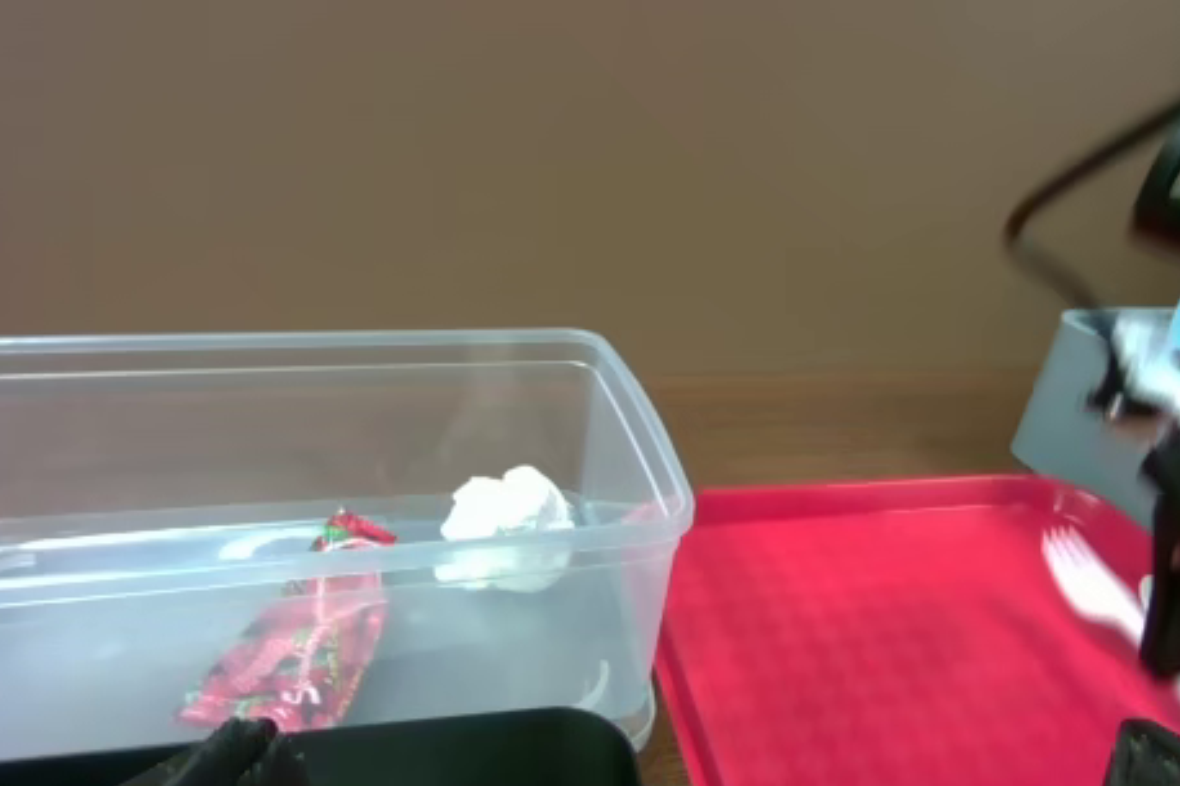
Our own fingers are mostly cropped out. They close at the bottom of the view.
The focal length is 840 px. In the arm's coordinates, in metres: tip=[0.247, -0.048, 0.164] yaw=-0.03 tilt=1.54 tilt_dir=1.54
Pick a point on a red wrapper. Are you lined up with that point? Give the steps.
Red wrapper: at (287, 673)
Going straight down, the gripper lands: below the picture
Offset right in the picture ≈ -0.117 m
Offset up in the picture ≈ 0.126 m
Picture right, in the arm's axes = (cos(yaw), sin(yaw)) = (cos(-0.03), sin(-0.03)) = (1.000, -0.030)
Picture up, in the arm's axes = (-sin(yaw), cos(yaw)) = (0.030, 1.000)
Move = offset right × picture right + offset up × picture up = -0.117 × (1.000, -0.030) + 0.126 × (0.030, 1.000) = (-0.113, 0.130) m
New position = tip + move = (0.247, -0.048) + (-0.113, 0.130) = (0.134, 0.082) m
Distance to move = √((-0.113)² + 0.130²) = 0.172 m
Lined up (within 0.02 m)? 0.172 ≥ 0.02, so no
